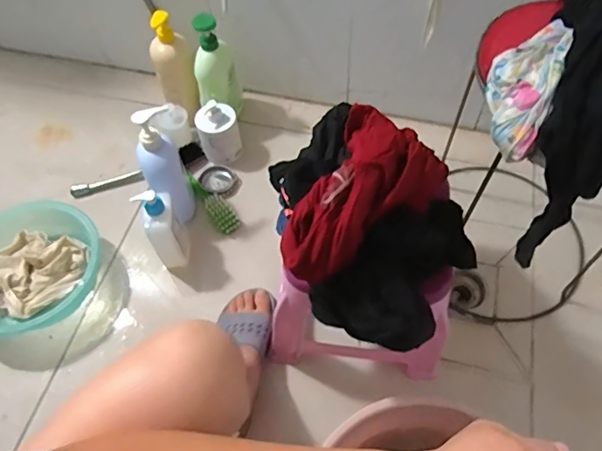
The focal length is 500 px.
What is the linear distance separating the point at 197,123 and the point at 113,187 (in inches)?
9.47

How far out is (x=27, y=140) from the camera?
1.157 metres

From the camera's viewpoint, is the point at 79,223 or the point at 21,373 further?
the point at 79,223

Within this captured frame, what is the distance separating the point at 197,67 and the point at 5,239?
0.499m

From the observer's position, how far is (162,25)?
39.20 inches

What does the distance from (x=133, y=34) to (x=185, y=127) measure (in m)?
0.672

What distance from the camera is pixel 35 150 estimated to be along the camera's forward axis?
1128mm

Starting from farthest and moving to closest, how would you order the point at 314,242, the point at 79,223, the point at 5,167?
the point at 5,167, the point at 79,223, the point at 314,242

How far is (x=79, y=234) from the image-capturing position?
3.364 feet

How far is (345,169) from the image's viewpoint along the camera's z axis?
545mm

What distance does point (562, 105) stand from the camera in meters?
0.525

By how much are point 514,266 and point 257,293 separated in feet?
1.680

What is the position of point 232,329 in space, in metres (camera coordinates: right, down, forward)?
(-0.116, 0.178, 0.869)

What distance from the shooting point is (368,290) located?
0.532 meters

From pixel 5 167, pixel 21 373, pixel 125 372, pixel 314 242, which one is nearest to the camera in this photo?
pixel 125 372

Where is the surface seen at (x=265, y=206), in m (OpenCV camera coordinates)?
(-0.079, -0.044, 1.123)

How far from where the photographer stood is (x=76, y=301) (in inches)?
37.47

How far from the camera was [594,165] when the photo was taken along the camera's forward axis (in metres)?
0.524

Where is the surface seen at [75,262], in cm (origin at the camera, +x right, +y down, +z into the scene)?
(-43.4, 7.0, 99.1)

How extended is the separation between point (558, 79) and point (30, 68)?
1267 millimetres

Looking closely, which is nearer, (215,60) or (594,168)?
(594,168)

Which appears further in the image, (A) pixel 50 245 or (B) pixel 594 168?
(A) pixel 50 245

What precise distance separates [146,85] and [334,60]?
0.479 metres
